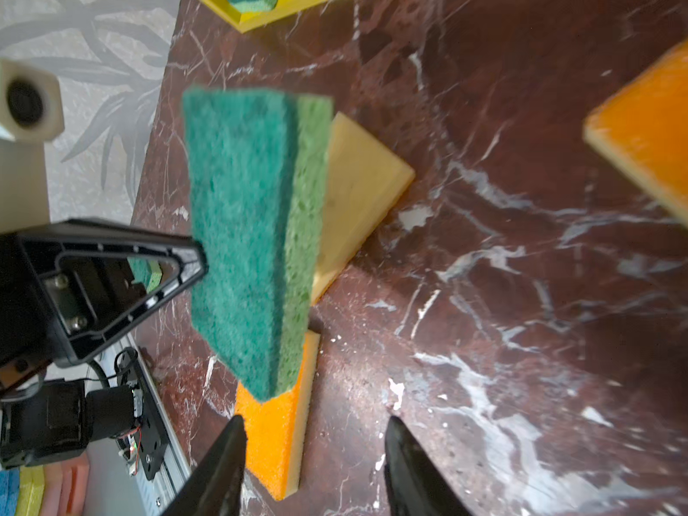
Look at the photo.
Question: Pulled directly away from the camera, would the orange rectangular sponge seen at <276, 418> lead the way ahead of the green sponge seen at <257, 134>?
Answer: Yes

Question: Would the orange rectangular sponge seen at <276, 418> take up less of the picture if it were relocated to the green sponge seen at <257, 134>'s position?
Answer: No

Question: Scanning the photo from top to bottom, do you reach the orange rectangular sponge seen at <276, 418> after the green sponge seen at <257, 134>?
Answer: Yes

